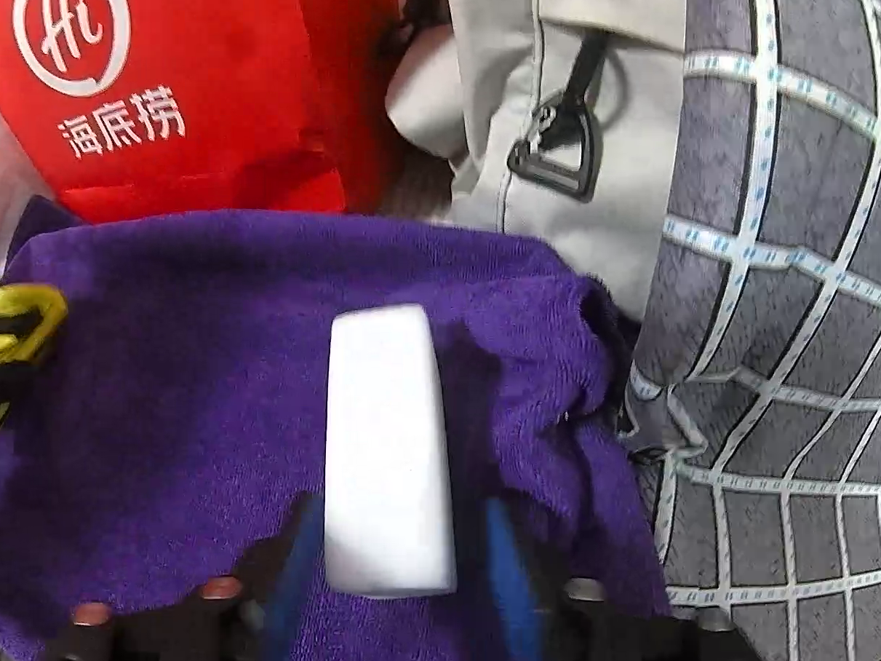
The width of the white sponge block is 1.2in.
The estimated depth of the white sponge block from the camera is 4.2in.
